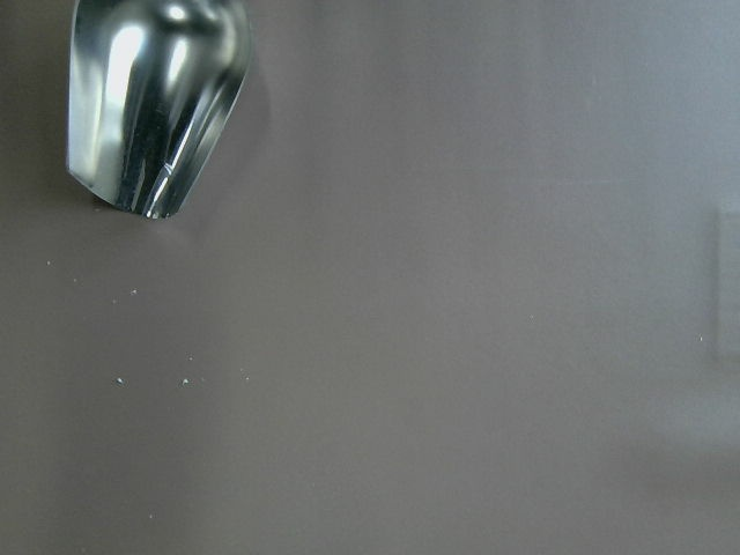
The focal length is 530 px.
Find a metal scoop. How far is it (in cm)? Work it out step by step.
Location: (157, 68)
Edges: (70, 105), (230, 110)
Apparent span = sqrt((230 - 70)**2 + (110 - 105)**2) = 160 px
True span ~ 8.6 cm
Depth = focal length * true span / apparent span = 530 * 8.6 / 160 = 28.5 cm
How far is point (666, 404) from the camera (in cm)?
34.6
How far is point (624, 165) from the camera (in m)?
0.34
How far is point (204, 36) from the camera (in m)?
0.30
